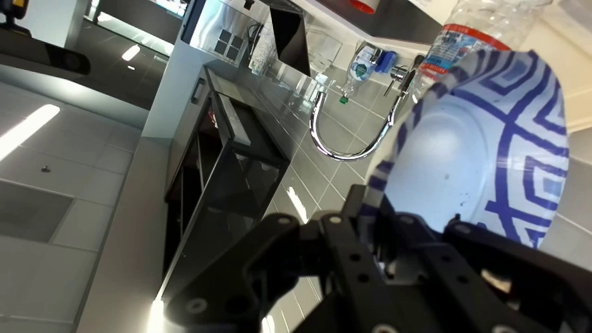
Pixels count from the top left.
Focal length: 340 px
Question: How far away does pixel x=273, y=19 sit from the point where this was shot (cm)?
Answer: Estimated at 154 cm.

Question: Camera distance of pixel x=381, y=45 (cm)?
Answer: Looks like 115 cm.

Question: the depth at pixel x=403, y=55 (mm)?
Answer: Roughly 1119 mm.

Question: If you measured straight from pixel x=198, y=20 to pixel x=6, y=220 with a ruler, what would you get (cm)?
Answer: approx 227 cm

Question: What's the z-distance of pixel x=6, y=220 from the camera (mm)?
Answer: 2575 mm or so.

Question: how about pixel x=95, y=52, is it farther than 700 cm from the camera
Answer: No.

